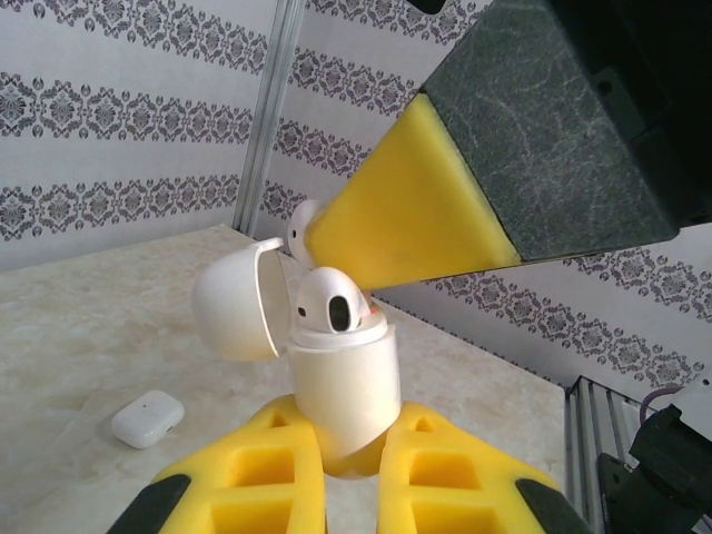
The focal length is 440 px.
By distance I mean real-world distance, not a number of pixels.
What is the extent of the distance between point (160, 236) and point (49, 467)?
507 mm

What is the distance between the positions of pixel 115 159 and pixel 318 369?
688 millimetres

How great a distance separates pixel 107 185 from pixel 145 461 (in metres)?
0.445

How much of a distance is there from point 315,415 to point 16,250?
2.138 ft

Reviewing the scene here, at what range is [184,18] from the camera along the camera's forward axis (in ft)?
2.131

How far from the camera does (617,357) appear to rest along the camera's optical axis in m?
0.719

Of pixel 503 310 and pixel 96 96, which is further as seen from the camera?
pixel 503 310

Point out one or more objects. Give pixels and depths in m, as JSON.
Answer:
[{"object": "case lid", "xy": [228, 306], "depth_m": 0.074}, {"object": "table", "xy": [67, 334], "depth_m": 0.480}, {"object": "charging case", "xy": [345, 373], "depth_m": 0.075}]

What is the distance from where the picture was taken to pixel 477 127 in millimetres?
75

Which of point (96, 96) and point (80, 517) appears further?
point (96, 96)

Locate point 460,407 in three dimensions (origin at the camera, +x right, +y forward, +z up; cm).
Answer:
(14.6, 57.1, -17.9)

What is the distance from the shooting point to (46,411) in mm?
384

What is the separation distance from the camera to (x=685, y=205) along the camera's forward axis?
0.282 feet

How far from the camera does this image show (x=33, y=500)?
31.5cm

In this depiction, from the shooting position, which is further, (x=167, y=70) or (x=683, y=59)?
(x=167, y=70)

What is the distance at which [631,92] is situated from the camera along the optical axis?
0.083 metres

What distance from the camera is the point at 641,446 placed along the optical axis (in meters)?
0.428

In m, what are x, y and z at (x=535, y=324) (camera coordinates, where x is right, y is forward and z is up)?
(0.328, 0.764, -0.094)
